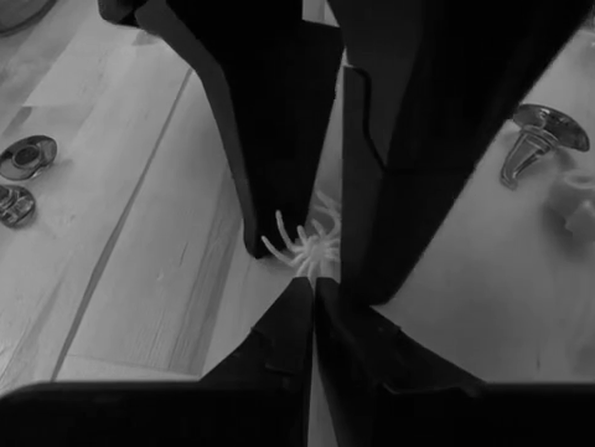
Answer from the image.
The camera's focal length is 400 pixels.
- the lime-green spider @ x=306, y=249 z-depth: 11.7 centimeters.
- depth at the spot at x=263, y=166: 11.4 centimeters.
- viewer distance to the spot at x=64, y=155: 16.4 centimeters.
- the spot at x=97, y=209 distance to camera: 14.4 centimeters.
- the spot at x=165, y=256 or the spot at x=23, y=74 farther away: The spot at x=23, y=74.
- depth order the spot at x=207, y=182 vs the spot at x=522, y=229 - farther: The spot at x=207, y=182.
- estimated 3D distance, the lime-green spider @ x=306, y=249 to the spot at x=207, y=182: 4.8 centimeters.
